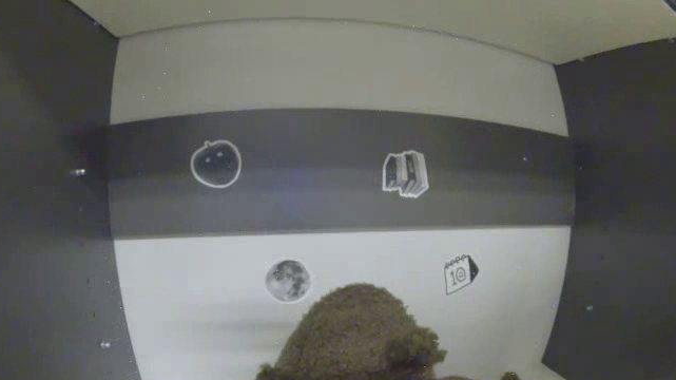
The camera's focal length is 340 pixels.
pixel (x=238, y=236) z distance from camera (centimetres): 33.8
camera range to pixel (x=257, y=60) (centimetres): 34.3
line length pixel (x=412, y=88) to pixel (x=257, y=60) (centimetres): 17.9
nearest to cam (pixel (x=501, y=296)|pixel (x=209, y=147)): pixel (x=209, y=147)
camera depth of pixel (x=417, y=48) (centimetres): 38.6
